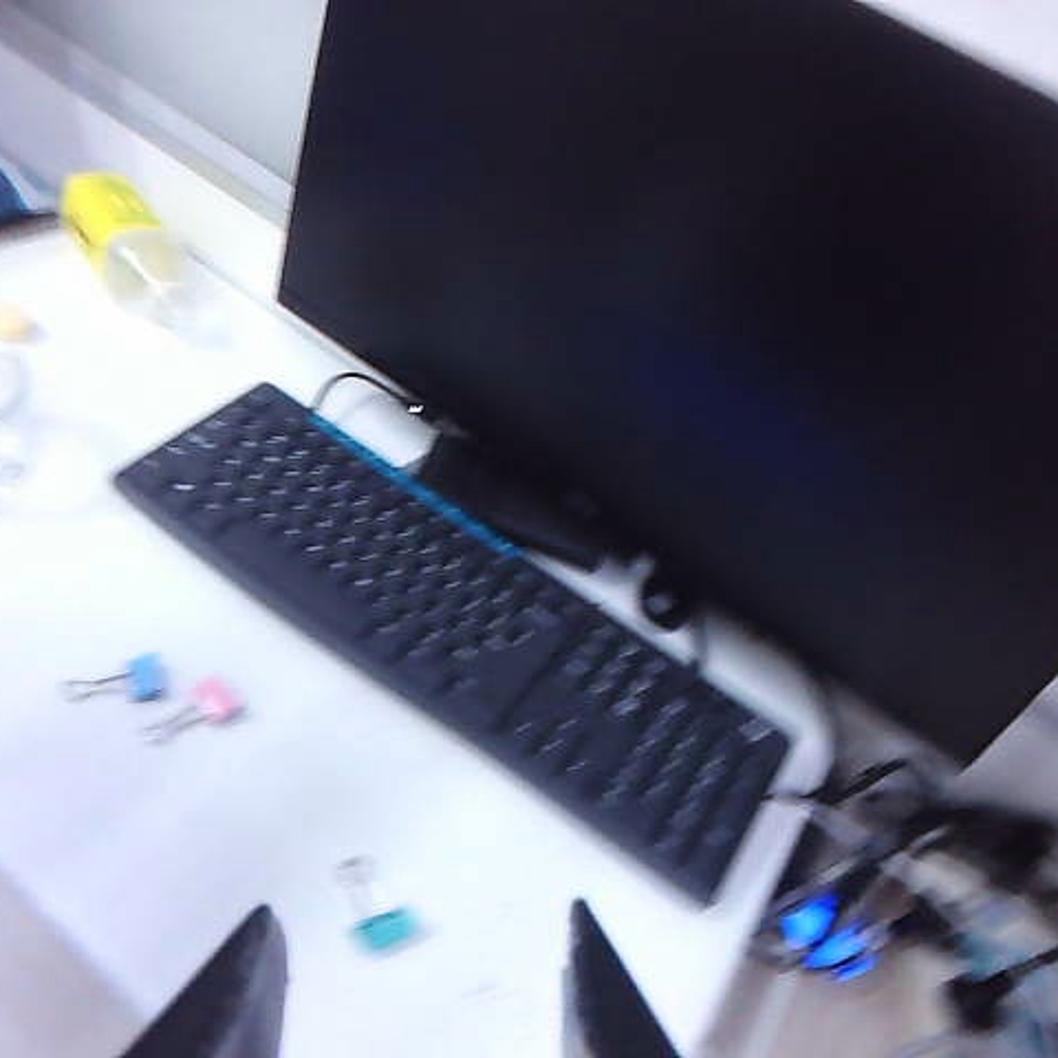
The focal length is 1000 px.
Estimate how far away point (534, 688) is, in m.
0.599
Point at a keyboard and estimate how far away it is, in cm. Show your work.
Position in the image: (329, 534)
Edge pixels: (182, 432), (750, 822)
Size in the image = sqrt((750 - 182)**2 + (822 - 432)**2) = 689 px
Actual size ~ 43.5 cm
Depth = focal length * actual size / size in the image = 1000 * 43.5 / 689 = 63.1 cm
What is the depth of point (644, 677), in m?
0.626
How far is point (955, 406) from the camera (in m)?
0.489
